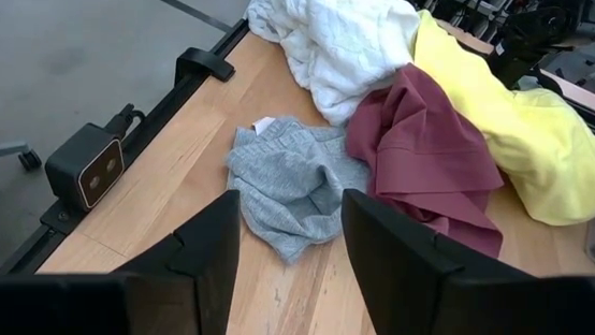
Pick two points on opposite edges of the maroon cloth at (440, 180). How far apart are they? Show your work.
Real size ≈ 19.5 cm
Endpoints: (367, 96), (498, 248)
Apparent size = √((498 − 367)² + (248 − 96)²) = 201 px
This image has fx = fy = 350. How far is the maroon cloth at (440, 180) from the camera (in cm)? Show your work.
Depth = focal length × real size ÷ apparent size = 350 × 19.5 ÷ 201 = 34.0 cm
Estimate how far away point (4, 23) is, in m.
1.479
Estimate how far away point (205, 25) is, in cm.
185.8
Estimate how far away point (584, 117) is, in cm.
54.5
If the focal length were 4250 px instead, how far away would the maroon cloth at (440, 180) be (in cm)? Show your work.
Depth = focal length × real size ÷ apparent size = 4250 × 19.5 ÷ 201 = 412.3 cm
